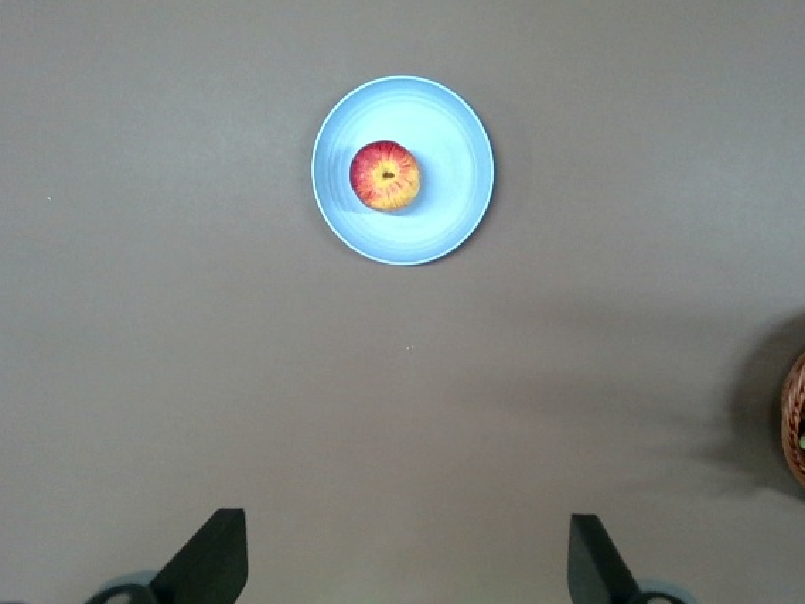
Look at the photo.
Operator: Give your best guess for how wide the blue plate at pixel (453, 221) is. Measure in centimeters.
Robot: About 20.0 cm.
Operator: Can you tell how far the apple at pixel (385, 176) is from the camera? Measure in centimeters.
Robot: About 56.0 cm.
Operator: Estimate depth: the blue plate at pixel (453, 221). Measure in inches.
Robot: About 24.3 in.
